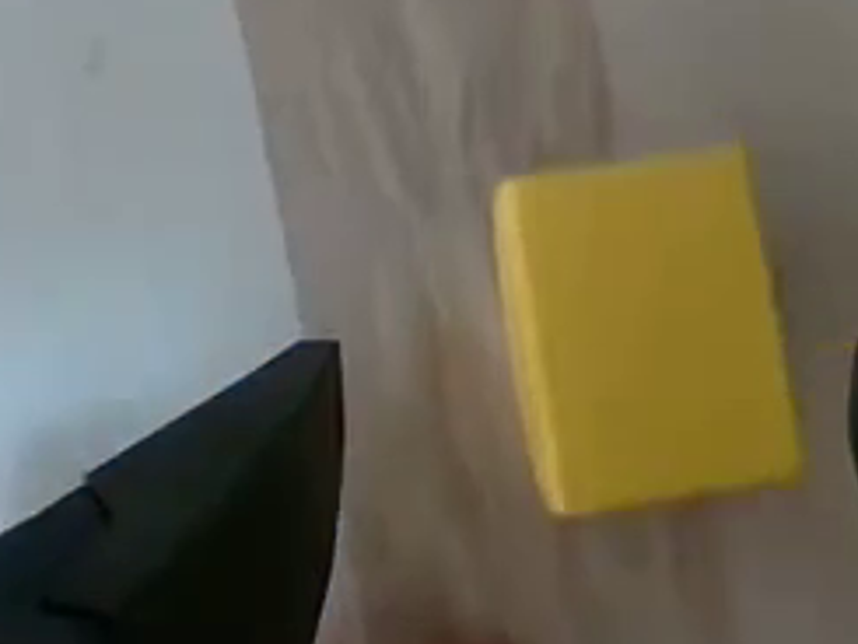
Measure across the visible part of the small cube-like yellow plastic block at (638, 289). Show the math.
Actual span ≈ 3.9 cm
Edges: (619, 162), (672, 505)
Apparent span = √((672 - 619)² + (505 - 162)²) = 347 px
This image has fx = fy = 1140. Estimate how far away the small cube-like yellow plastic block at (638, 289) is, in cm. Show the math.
Distance = focal length × actual span / apparent span = 1140 × 3.9 / 347 = 12.8 cm
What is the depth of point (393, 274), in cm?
14.8
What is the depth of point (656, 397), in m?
0.128
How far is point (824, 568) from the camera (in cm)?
14.8
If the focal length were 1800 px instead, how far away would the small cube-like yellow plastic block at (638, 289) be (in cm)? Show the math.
Distance = focal length × actual span / apparent span = 1800 × 3.9 / 347 = 20.2 cm
